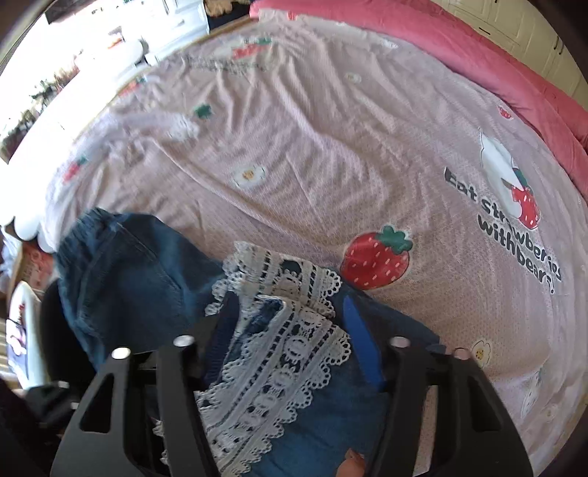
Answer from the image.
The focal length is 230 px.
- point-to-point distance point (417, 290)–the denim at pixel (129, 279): 25.2 cm
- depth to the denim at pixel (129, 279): 15.8 cm
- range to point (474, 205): 19.7 cm
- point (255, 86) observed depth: 28.2 cm
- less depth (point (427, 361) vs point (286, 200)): Point (427, 361)
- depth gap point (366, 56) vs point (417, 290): 13.6 cm
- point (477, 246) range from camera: 18.0 cm
